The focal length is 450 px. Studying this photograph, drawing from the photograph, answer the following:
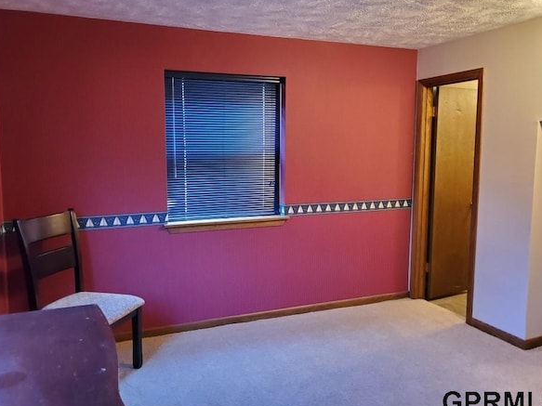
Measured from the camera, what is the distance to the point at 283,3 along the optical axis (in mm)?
2493

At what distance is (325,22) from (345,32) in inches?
12.1

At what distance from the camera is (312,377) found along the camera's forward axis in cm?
261

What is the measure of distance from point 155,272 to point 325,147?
1.59 meters

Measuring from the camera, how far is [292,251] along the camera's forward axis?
11.6 feet

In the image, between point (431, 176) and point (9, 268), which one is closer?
point (9, 268)

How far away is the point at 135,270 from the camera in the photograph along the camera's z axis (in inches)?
122

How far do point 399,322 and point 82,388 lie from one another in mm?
2754

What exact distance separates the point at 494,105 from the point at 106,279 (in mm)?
2904

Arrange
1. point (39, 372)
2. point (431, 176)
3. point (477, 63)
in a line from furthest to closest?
1. point (431, 176)
2. point (477, 63)
3. point (39, 372)

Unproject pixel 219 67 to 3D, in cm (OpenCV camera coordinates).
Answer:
(-36, -95, 314)

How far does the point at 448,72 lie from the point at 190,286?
253cm

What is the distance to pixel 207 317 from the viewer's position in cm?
333

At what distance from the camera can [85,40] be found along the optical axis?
2793mm

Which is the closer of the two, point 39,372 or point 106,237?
point 39,372

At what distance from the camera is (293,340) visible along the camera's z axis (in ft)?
10.2

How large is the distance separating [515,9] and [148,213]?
2599mm

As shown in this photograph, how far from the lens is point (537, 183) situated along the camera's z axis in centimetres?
289

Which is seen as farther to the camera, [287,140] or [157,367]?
[287,140]

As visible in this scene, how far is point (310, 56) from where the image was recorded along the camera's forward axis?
3.40 m

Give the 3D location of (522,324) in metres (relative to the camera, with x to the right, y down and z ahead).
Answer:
(1.67, 0.81, 3.00)

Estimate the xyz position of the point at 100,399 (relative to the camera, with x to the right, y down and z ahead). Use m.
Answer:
(-0.40, 0.46, 1.07)

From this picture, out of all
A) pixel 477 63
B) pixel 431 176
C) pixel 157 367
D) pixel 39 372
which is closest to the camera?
pixel 39 372
